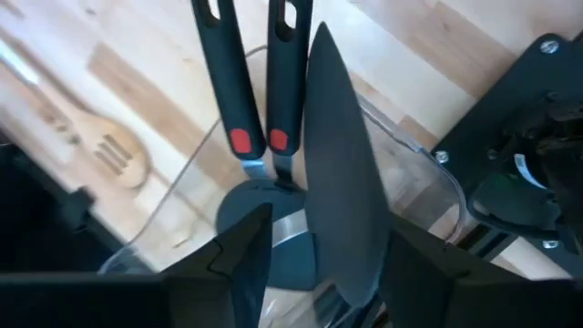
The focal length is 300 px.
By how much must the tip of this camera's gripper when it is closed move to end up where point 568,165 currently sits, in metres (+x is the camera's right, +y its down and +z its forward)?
(0.106, -0.018, 0.014)

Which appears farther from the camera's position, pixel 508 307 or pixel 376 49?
pixel 376 49

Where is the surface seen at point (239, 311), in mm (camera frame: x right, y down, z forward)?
(-11, 32, 64)

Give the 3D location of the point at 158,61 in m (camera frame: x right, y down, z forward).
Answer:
(-0.143, -0.110, 0.315)

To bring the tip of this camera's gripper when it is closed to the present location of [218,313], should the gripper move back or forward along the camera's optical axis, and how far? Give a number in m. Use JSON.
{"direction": "back", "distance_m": 0.058}

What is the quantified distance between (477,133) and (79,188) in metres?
0.432

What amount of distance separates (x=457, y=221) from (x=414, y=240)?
22.7cm

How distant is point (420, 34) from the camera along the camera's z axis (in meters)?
0.253

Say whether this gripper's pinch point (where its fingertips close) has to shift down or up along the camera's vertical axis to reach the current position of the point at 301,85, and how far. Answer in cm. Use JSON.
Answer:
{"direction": "up", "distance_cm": 6.5}

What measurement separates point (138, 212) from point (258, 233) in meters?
0.321

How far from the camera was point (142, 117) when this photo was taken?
1.080 ft

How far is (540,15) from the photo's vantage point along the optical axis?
0.761ft

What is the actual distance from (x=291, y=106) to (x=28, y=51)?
0.371 meters

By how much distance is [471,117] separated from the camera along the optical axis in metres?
0.234

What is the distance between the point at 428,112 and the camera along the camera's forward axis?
0.261 metres

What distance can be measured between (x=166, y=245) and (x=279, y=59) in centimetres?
27.7

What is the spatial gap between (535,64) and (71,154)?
0.475 metres

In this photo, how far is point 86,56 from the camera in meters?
0.334

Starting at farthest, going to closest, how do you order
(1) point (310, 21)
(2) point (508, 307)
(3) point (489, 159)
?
(3) point (489, 159), (1) point (310, 21), (2) point (508, 307)

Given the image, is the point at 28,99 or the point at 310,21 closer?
the point at 310,21

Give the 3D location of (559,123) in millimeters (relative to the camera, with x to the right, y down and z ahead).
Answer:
(120, -19, 132)

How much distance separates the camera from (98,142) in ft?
1.108

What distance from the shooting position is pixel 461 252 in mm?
67

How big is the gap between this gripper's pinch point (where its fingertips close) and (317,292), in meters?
0.227

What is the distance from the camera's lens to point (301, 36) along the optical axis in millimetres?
153

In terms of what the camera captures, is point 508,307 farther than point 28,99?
No

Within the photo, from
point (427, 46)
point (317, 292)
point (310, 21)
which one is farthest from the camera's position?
point (317, 292)
